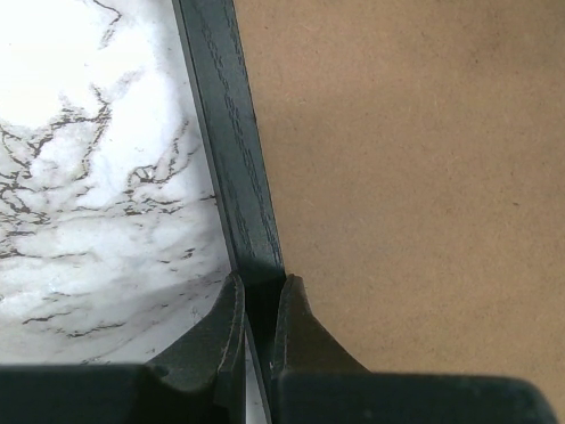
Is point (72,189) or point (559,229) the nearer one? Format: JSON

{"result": "point (72,189)"}

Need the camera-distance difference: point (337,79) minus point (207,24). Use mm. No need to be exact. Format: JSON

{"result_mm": 21}

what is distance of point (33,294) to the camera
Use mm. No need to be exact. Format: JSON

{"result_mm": 137}

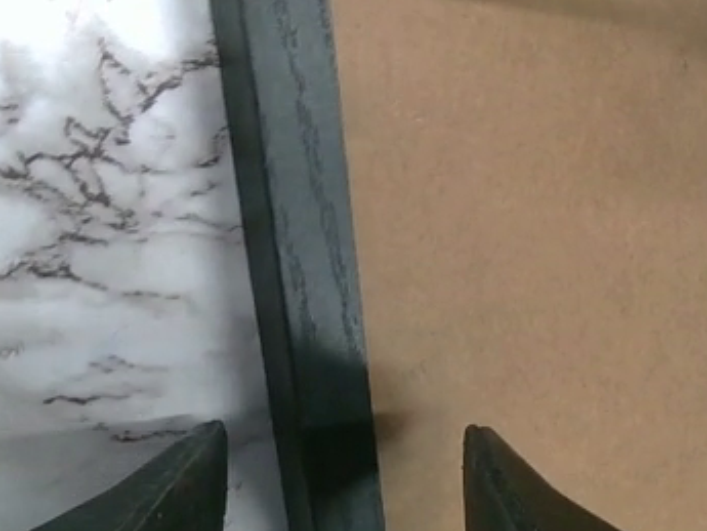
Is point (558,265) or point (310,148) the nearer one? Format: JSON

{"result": "point (310,148)"}

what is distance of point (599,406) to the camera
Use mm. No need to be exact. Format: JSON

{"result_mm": 187}

